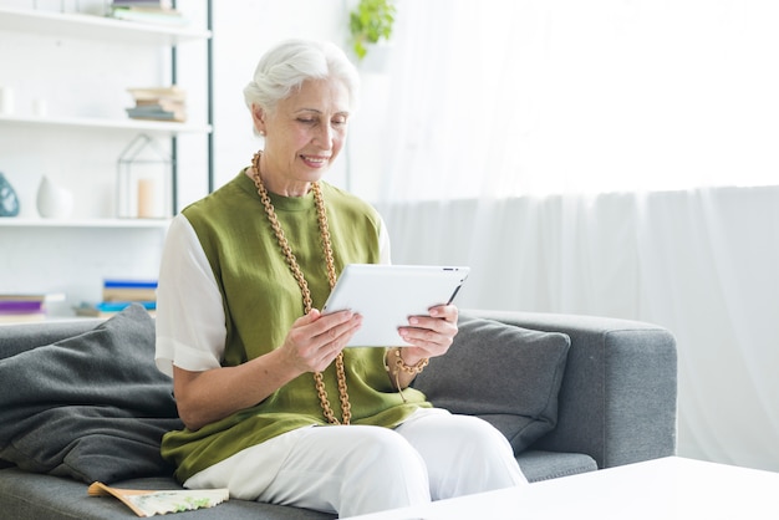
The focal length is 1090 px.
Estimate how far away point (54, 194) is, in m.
3.980
